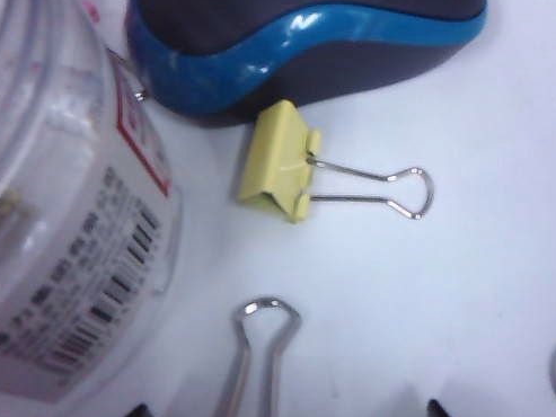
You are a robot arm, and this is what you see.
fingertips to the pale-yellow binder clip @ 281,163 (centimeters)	5.6
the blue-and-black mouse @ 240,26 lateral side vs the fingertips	left
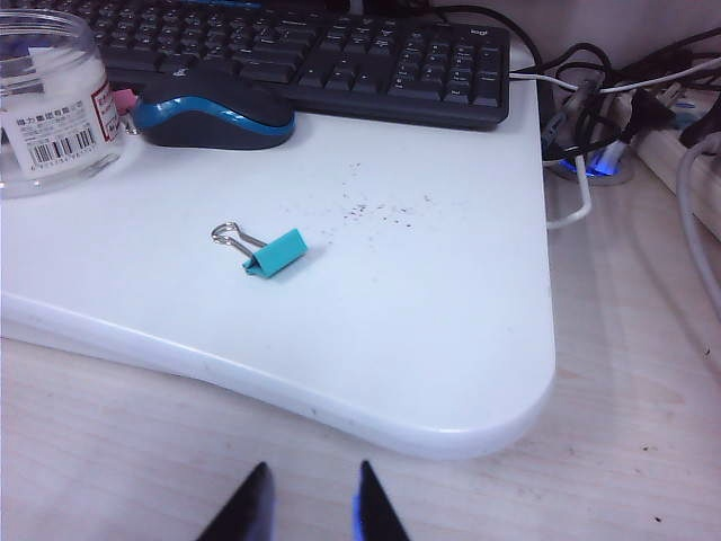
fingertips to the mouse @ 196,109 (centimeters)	25.7
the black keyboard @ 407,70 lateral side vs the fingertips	right
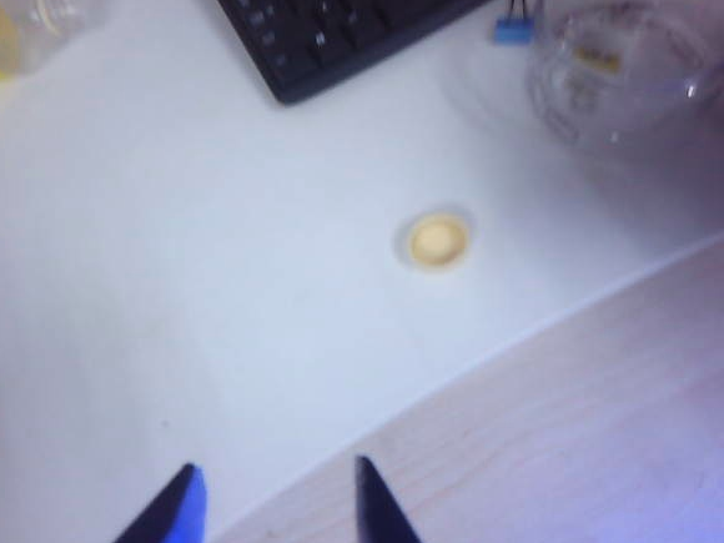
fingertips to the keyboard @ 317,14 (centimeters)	32.7
